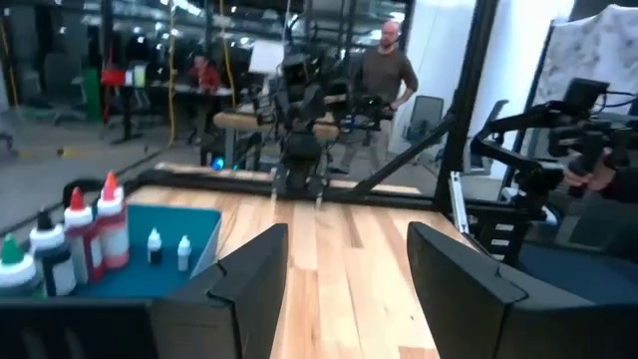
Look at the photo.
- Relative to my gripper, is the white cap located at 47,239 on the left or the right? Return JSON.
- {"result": "left"}
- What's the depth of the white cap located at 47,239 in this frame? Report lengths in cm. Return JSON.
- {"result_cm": 33.7}
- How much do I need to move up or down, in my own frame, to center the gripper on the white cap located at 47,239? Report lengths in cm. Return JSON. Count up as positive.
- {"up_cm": -11.6}
